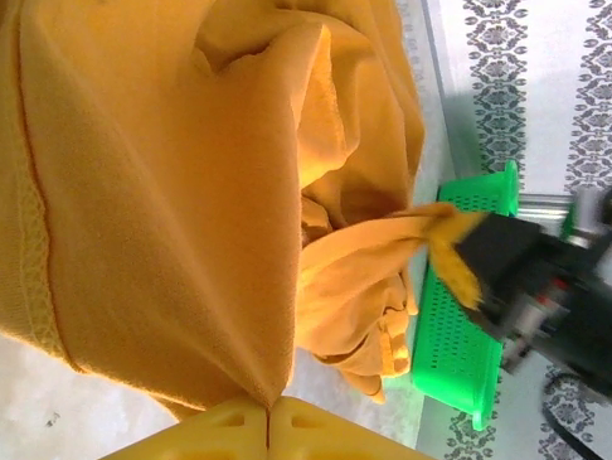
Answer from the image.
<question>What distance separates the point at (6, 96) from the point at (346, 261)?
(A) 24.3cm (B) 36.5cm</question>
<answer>(A) 24.3cm</answer>
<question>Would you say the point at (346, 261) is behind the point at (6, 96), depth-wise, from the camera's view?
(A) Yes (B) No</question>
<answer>(A) Yes</answer>
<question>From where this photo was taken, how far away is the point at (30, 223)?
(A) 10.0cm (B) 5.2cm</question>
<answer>(A) 10.0cm</answer>
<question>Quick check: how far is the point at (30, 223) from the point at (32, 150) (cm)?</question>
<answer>1.6cm.</answer>
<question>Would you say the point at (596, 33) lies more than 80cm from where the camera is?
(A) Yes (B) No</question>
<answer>(B) No</answer>
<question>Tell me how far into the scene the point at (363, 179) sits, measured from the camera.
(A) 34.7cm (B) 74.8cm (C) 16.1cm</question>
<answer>(A) 34.7cm</answer>
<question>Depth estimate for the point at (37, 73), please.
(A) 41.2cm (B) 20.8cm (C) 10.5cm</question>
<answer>(C) 10.5cm</answer>
